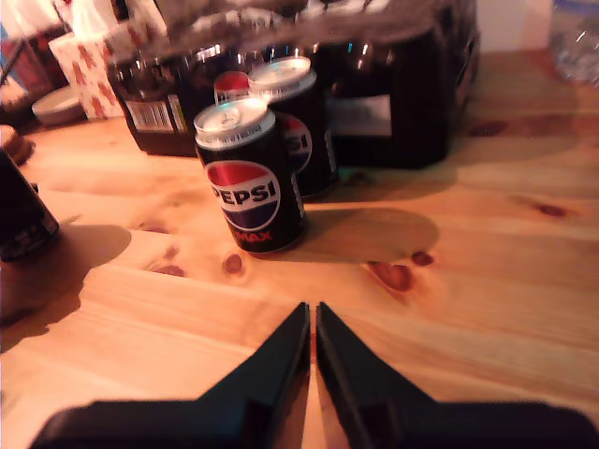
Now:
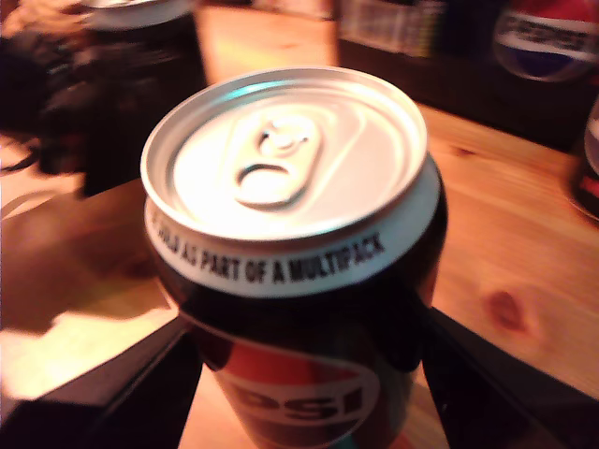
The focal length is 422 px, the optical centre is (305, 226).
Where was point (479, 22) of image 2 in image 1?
[202, 102]
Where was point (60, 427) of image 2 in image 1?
on the gripper
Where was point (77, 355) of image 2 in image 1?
out of view
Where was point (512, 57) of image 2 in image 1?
hidden
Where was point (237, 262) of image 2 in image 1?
moved
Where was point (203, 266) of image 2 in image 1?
moved
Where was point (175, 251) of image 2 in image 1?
moved
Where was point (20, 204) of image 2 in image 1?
out of view
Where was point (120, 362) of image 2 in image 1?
on the gripper
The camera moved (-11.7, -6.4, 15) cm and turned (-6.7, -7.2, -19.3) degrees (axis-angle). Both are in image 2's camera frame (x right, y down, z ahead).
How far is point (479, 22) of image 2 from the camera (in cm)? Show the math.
In image 1: (202, 102)
Lens distortion: small
Corrected for the turn = (202, 102) rotated by (6.7, 7.2, 19.3) degrees = (309, 30)
Disparity in x = 309 - 479 = -170 px
Pixels from centre = 309 - 305 = 4 px
Depth = (focal length · move right - pixels from centre · move ahead) / disparity = (422 · (-11.7) - 4 · 15) / (-170) = (-4937.4 - 60) / (-170) = -4997.4 / (-170) = 29.4 cm
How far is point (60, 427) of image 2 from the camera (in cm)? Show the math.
In image 1: it moves with the camera, so can't triangulate
Depth by eye ≈ 6.3 cm
